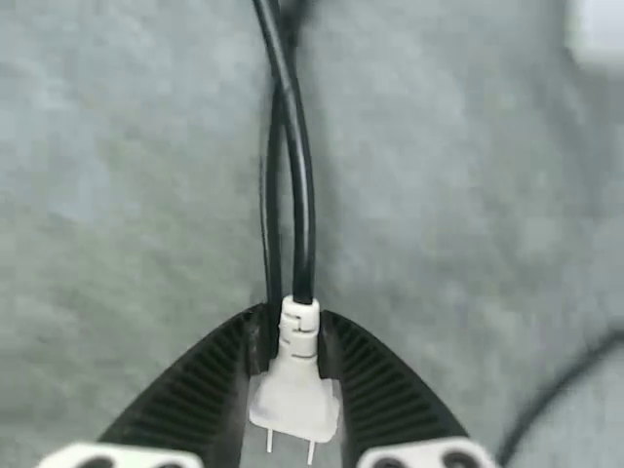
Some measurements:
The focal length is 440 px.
In this image, the depth of the held plug at x=292, y=394 is roughly 126 millimetres.
Pixel x=73, y=30 appears at a camera distance of 98 millimetres.
The photo places pixel x=442, y=235 at a depth of 131 millimetres.
